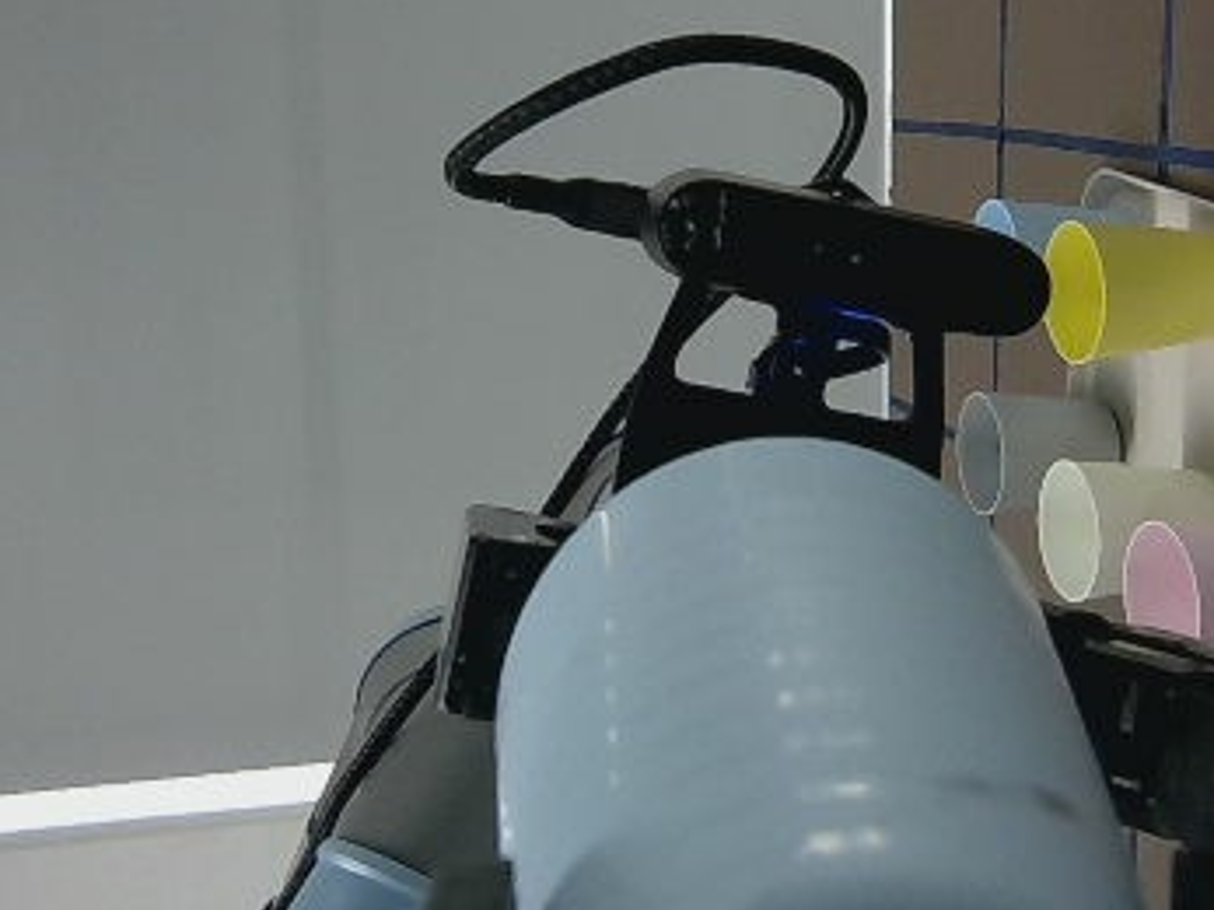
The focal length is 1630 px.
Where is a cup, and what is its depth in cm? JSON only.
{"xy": [1131, 288], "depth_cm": 84.6}
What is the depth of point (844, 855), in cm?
13.0
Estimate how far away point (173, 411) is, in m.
1.580
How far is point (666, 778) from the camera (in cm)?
14.6
